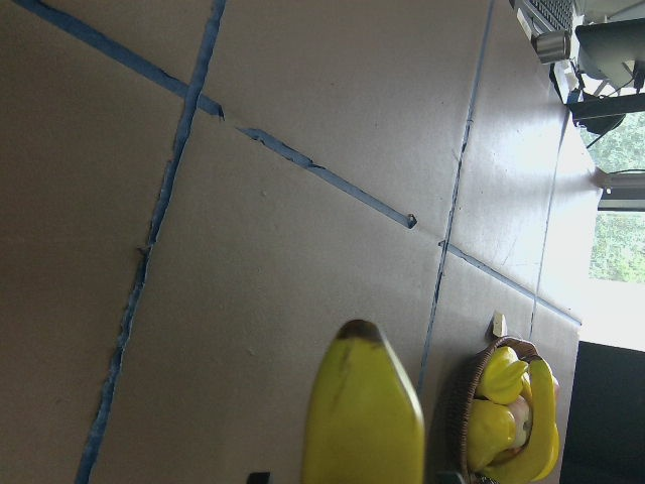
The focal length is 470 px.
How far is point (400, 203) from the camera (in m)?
0.518
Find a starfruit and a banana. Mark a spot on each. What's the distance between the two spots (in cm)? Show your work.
Starfruit: at (500, 382), depth: about 62.5 cm
Banana: at (364, 434), depth: about 13.0 cm
Offset across the image: about 26.1 cm
Depth offset = 62.5 - 13.0 = 49.5 cm
Straight-line distance = sqrt(offset across the image^2 + depth offset^2) = sqrt(26.1^2 + 49.5^2) = 56.0 cm
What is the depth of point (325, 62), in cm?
41.0
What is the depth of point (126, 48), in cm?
27.9
